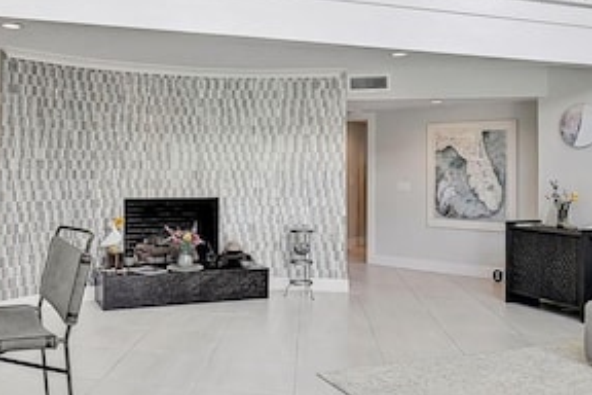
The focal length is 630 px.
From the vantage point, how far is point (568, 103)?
6869mm

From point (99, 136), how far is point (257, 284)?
221 centimetres

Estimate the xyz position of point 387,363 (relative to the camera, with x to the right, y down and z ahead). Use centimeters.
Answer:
(59, 112, 458)

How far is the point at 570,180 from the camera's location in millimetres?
6864

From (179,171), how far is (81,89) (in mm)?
1403

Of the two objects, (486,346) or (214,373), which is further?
(486,346)

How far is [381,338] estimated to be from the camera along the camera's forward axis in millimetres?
5266

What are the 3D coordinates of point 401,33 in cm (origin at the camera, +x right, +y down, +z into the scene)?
(71, -116, 459)

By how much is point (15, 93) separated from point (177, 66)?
5.85 feet

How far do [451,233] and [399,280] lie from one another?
43.6 inches

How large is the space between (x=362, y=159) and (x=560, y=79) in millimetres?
4299

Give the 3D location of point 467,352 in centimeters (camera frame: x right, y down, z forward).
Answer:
(120, 111, 497)

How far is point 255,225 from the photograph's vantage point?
23.3 feet

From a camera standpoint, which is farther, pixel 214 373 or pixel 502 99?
pixel 502 99

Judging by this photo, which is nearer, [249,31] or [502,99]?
[249,31]

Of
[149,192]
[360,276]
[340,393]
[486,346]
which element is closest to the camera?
[340,393]

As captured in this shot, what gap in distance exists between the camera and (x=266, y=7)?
4065 millimetres

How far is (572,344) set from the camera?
5.35 m

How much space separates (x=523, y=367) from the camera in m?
4.66

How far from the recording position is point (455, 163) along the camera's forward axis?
854 centimetres

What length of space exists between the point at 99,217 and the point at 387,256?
4.41 m

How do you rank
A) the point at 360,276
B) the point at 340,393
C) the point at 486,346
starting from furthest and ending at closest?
the point at 360,276, the point at 486,346, the point at 340,393

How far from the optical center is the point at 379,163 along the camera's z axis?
9.29m
